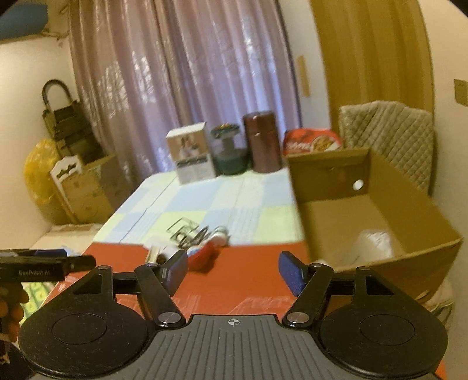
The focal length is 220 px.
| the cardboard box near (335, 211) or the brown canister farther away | The brown canister. |
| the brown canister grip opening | 10cm. |
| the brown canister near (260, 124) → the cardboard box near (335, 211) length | 35cm. |
